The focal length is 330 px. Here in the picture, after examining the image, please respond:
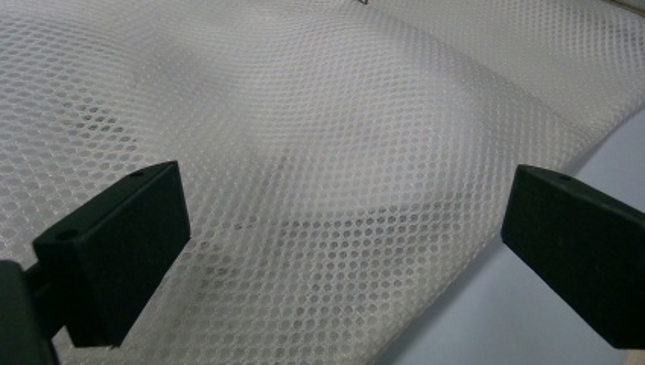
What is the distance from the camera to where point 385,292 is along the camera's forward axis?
12.6cm

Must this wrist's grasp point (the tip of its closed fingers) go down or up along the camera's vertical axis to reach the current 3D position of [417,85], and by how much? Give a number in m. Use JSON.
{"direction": "up", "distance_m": 0.050}

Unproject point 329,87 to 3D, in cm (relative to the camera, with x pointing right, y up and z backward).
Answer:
(0.3, 5.0, -17.4)

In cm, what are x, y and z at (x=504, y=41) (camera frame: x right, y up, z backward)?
(12.2, 9.5, -22.1)

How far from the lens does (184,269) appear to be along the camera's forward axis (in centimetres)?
12.0

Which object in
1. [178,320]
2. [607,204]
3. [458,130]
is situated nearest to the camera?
[607,204]

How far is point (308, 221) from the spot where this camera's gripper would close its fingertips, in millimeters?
34

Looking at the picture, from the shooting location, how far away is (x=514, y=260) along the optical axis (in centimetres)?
14.4

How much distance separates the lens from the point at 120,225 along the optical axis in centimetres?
6.6

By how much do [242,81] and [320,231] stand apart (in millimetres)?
96

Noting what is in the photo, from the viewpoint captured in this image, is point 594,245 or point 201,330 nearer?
point 594,245

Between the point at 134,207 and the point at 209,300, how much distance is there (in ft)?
0.208

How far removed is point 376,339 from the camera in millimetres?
119

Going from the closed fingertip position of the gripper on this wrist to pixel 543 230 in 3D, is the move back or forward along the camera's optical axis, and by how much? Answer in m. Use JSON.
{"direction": "back", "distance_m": 0.031}

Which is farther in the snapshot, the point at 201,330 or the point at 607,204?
the point at 201,330

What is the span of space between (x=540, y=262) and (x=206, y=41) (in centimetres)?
19.0

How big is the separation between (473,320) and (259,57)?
0.171 metres

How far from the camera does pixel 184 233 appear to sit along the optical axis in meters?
0.091

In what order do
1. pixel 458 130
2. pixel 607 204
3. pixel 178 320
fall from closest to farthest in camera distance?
pixel 607 204, pixel 178 320, pixel 458 130

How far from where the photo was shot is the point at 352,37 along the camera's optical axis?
19.0cm

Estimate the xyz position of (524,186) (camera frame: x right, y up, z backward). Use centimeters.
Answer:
(5.2, -0.1, -8.5)

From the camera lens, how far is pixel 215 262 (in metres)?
0.127

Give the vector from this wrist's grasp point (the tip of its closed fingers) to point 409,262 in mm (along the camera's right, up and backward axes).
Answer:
(25, -29, -19)

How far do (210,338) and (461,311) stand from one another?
0.098m

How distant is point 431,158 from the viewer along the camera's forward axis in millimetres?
143

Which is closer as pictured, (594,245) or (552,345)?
(594,245)

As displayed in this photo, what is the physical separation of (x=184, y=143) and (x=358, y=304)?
0.102 meters
